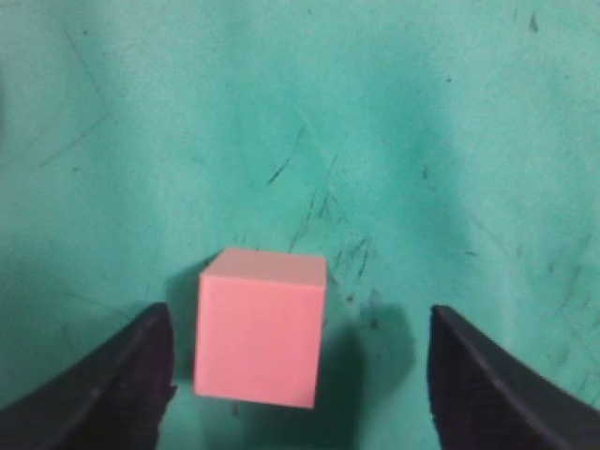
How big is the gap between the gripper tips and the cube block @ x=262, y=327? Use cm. Around 1.1 centimeters
